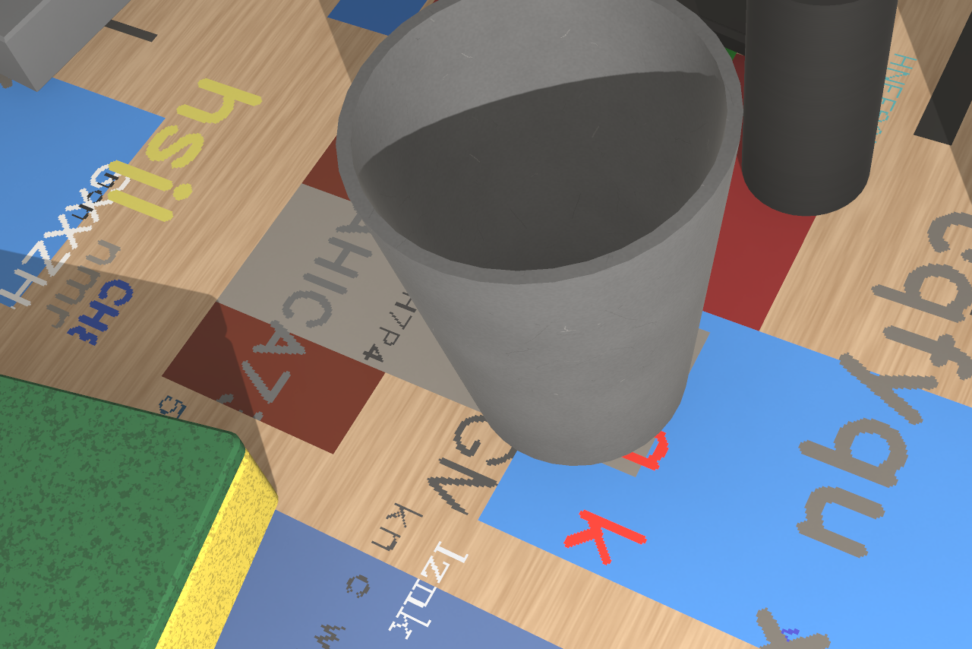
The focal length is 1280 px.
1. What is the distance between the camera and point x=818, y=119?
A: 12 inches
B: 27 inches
A
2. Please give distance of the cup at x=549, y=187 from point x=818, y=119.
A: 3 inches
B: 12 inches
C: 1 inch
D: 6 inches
A
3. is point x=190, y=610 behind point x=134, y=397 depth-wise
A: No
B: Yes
A
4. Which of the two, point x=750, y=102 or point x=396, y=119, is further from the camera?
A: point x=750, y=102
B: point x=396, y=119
A
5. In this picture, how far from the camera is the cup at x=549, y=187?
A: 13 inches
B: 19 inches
A
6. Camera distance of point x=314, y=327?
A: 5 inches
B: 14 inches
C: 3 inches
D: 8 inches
B
